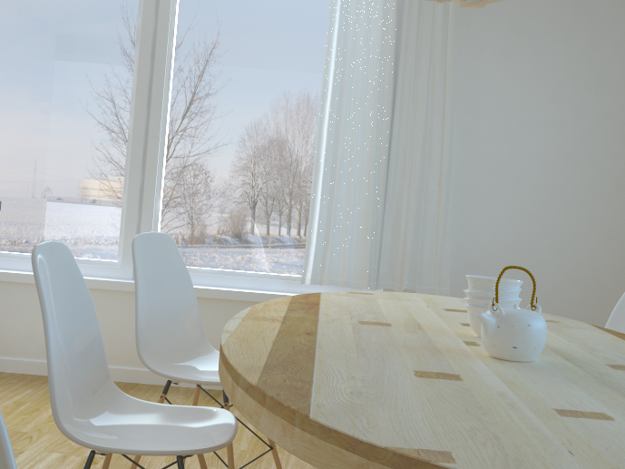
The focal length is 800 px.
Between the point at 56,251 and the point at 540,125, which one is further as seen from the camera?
the point at 540,125

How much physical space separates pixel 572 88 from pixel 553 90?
0.34ft

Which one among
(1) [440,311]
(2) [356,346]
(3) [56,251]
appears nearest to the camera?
(2) [356,346]

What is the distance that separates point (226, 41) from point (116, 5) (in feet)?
2.11

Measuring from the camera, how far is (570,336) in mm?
2285

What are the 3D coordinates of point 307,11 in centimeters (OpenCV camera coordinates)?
(-3, -124, 441)

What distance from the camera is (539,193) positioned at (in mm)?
4324

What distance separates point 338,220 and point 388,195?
0.30 metres

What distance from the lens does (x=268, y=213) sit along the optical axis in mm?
4453

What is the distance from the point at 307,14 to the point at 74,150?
4.92ft

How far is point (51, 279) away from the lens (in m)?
1.96

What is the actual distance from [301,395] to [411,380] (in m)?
0.27

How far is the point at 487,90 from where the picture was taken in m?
4.31

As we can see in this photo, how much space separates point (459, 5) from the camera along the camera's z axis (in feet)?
6.78

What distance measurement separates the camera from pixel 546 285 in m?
4.34

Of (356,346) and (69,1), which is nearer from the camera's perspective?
(356,346)

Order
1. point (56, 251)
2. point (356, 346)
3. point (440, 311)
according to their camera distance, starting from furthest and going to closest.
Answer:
point (440, 311), point (56, 251), point (356, 346)

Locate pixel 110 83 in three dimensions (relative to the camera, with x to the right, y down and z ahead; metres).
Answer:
(-1.13, -0.84, 4.44)

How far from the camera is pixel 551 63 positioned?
4.29 m

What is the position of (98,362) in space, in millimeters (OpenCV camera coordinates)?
(-567, 338, 2155)

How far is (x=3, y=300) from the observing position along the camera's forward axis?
4.41 metres

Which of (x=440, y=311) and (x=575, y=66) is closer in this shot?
(x=440, y=311)

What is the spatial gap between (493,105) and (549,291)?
1.05 meters
